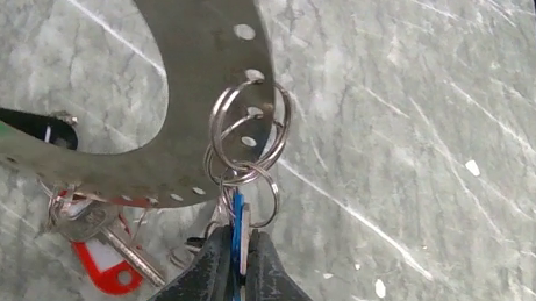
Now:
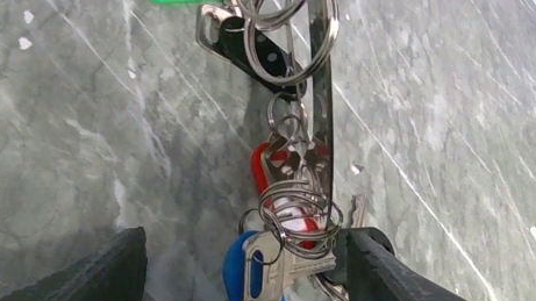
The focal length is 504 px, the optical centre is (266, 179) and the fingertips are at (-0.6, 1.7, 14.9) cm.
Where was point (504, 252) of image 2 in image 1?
[425, 204]
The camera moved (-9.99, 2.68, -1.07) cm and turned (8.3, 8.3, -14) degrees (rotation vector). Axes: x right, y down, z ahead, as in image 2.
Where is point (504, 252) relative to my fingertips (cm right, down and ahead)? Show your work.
In image 1: (425, 204)
Lens distortion: small
Corrected for the turn = (425, 204) rotated by (-8.3, -8.3, 14) degrees = (332, 304)
Disparity in x = 332 - 504 = -172 px
Pixels from centre = 332 - 266 = 66 px
Depth = (focal length * move right - pixels from centre * move ahead) / disparity = (504 * (-9.99) - 66 * (-1.07)) / (-172) = (-5034.96 - (-70.62)) / (-172) = -4964.34 / (-172) = 28.9 cm
Right of the camera = (x - centre x) * depth / focal length = (504 - 266) * 28.9 / 504 = 13.6 cm
Down from the camera = (y - centre y) * depth / focal length = (252 - 179) * 28.9 / 504 = 4.2 cm
From the fingertips = (right, down, depth) - fingertips = (13.6, 4.2, 28.9) - (-0.6, 1.7, 14.9) = (14.2, 2.5, 14.0) cm
Would the fingertips close on that exact spot? no
